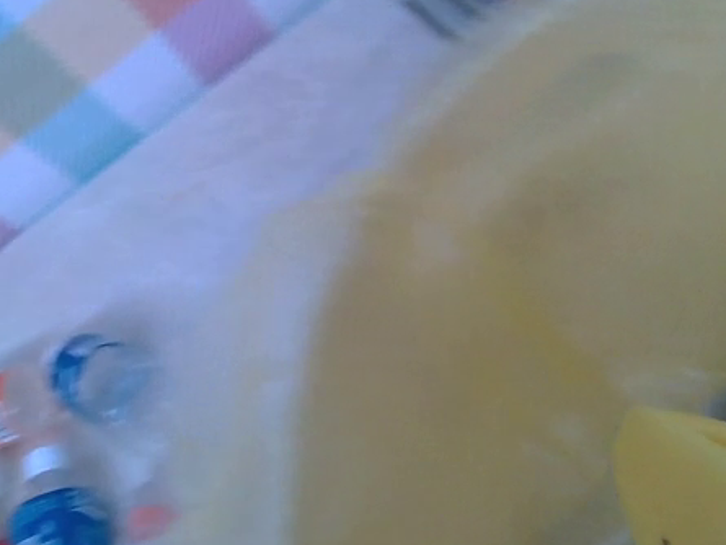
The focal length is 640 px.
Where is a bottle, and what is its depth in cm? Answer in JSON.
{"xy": [61, 522], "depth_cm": 44.0}
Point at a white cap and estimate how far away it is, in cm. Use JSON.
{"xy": [46, 457], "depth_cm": 48.7}
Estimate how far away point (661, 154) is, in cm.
21.8
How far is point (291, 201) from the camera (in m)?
0.55
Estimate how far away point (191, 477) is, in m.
0.47
